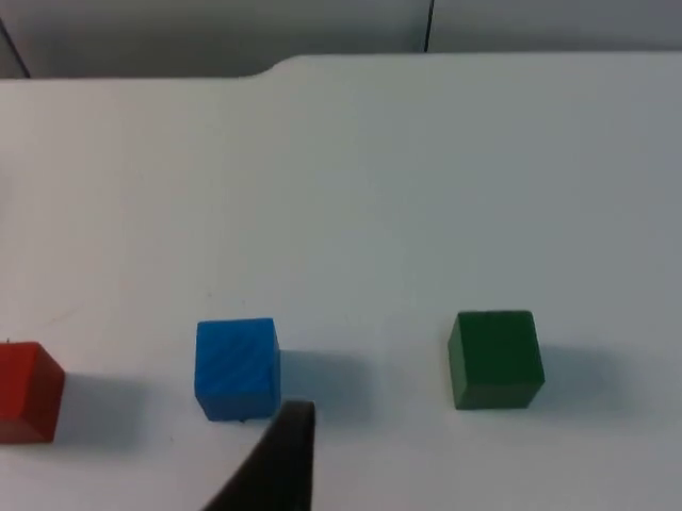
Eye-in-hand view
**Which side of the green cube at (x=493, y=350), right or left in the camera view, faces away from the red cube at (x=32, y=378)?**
right

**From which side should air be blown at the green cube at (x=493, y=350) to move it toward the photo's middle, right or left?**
right

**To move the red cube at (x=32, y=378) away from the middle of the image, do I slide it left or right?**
left

